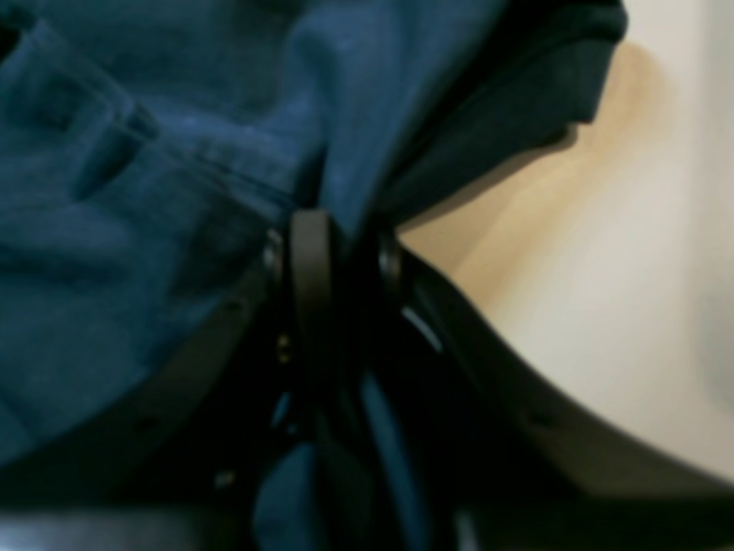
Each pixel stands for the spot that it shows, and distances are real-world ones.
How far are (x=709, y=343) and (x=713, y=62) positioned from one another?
71 millimetres

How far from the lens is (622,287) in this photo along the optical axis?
103 millimetres

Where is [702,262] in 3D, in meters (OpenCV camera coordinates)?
(0.079, -0.003, 0.102)

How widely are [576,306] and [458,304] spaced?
0.040 metres

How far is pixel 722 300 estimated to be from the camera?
101mm

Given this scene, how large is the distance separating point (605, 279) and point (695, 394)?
0.104ft

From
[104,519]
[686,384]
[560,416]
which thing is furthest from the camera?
[686,384]

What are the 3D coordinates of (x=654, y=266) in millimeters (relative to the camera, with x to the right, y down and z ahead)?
(69, -2, 103)

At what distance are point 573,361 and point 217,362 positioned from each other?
0.081 m

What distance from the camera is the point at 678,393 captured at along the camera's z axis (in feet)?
0.324

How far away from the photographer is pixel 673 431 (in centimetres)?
9.8

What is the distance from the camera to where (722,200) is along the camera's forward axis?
0.104 meters

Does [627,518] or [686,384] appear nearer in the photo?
[627,518]

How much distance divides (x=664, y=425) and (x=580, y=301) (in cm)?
3.3

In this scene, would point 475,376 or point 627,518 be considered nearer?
point 627,518

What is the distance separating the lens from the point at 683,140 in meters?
0.107

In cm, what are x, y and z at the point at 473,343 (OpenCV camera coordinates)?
(1.8, 1.1, 7.1)

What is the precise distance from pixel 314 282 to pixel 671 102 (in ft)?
0.331

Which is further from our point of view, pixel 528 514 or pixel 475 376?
pixel 475 376

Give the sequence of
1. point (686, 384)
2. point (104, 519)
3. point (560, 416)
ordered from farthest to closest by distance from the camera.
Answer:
point (686, 384) → point (560, 416) → point (104, 519)

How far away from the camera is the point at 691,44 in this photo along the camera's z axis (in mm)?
111

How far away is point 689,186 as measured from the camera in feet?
0.346

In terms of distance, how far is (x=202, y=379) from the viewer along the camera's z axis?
0.210ft
